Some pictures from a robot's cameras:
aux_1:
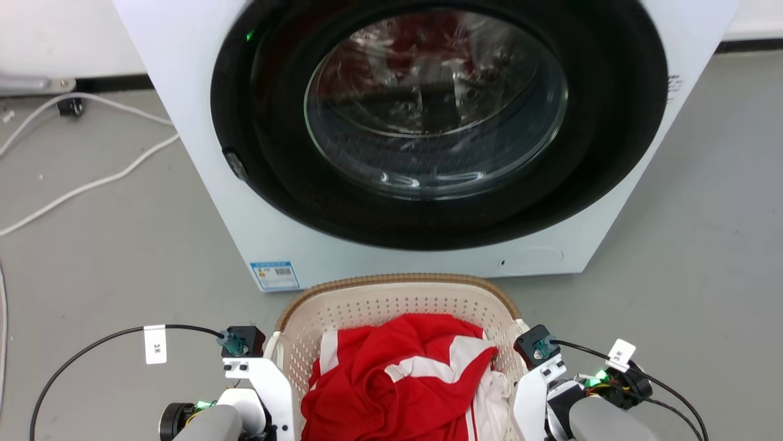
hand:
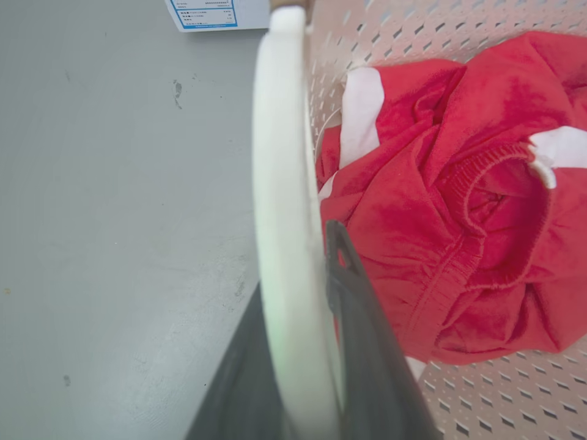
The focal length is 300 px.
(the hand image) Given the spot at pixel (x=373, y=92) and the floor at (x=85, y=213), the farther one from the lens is the floor at (x=85, y=213).
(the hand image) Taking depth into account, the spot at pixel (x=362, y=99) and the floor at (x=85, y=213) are 23.6cm apart.
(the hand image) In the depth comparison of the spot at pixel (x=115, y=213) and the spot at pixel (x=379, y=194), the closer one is the spot at pixel (x=379, y=194).
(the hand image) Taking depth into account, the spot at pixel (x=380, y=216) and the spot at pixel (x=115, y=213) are 21.0cm apart.
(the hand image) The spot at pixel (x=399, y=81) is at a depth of 19.1cm.
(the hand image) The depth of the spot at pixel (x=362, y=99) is 19.8cm.
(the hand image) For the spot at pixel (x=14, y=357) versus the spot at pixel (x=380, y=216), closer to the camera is the spot at pixel (x=380, y=216).
